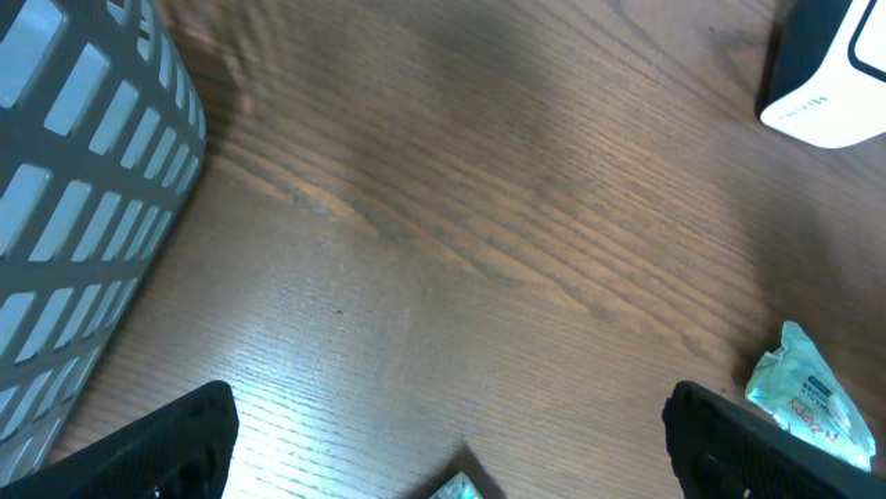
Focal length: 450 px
gripper tip distance to the grey basket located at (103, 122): 13.0 centimeters
the green packet located at (795, 390) horizontal side vs hand: Right
TCP advance needed to reach the green packet located at (795, 390): 17.8 centimeters
